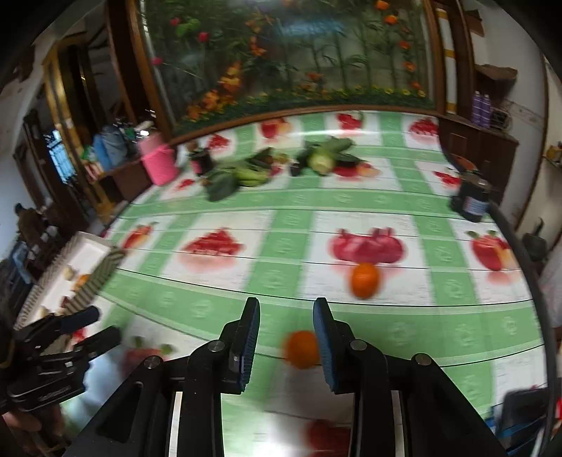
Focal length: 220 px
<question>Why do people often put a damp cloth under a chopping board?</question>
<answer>It stops the board from sliding around while they cut.</answer>
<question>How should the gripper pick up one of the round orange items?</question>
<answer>Close the fingers gently around its sides so it doesn't get squashed or roll away.</answer>
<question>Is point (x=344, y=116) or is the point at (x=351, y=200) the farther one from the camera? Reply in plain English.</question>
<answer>Farther: point (x=344, y=116)</answer>
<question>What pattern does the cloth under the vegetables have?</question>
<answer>Green and white checks with red fruit</answer>
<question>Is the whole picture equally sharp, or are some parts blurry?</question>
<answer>Some parts are blurry</answer>
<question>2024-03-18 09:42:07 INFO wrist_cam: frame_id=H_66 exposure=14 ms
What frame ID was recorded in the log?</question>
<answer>H_66</answer>
